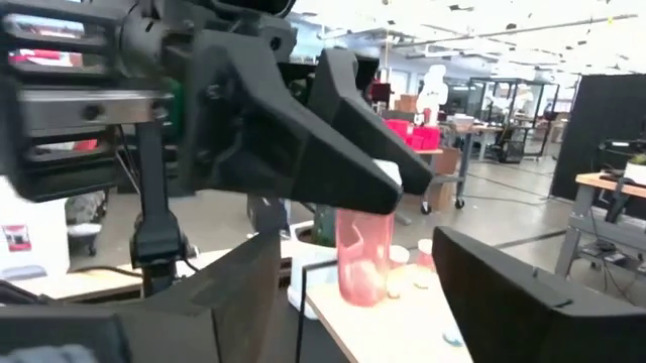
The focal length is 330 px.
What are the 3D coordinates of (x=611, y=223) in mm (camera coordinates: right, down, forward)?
(1882, 263, 2109)

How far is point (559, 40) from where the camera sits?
4801mm

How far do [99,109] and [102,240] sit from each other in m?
2.918

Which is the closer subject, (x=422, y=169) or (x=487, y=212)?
(x=422, y=169)

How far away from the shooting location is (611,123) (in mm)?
3376

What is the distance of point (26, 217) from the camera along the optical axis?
1.767m

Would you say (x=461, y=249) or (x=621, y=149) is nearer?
(x=461, y=249)

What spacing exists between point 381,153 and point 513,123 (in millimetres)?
6064

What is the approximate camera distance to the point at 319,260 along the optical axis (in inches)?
21.20

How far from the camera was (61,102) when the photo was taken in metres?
0.089

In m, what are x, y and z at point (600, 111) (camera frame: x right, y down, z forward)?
(2.962, -0.772, 3.453)

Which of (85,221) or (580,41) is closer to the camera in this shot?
(85,221)

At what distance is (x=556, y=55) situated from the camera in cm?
490.5

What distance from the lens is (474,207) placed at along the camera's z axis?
3.873 meters

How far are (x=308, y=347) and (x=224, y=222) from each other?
8.389 feet

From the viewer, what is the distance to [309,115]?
4.69 inches

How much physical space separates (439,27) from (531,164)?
278.4cm

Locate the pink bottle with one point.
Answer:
[360,256]
